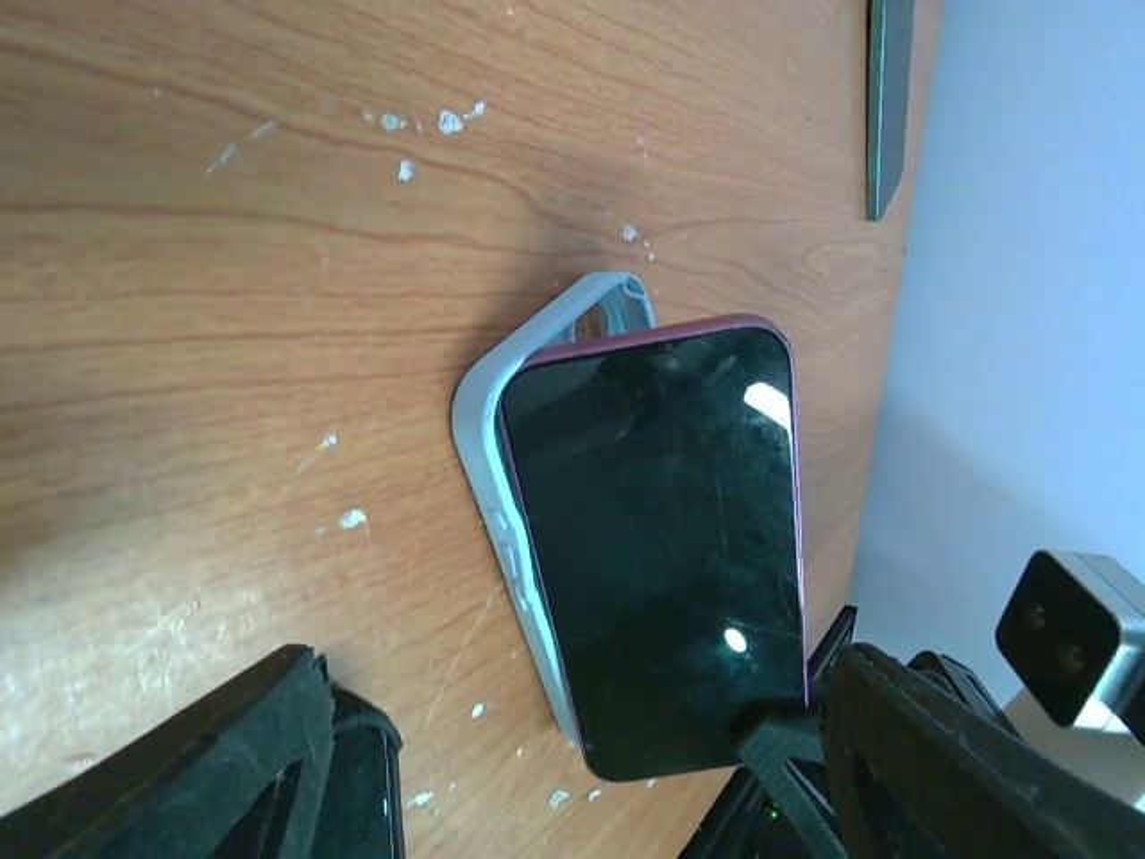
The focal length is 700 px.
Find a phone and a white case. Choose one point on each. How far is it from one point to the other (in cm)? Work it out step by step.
Phone: pixel (650, 451), depth ≈ 17.0 cm
White case: pixel (618, 290), depth ≈ 19.5 cm
Gap in the image plane ≈ 4.4 cm
Depth gap = 19.5 - 17.0 = 2.5 cm
Distance = √(gap in the image plane² + depth gap²) = √(4.4² + 2.5²) = 5.1 cm
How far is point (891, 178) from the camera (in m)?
0.47
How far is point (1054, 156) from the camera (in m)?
0.57
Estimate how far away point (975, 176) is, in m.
0.60
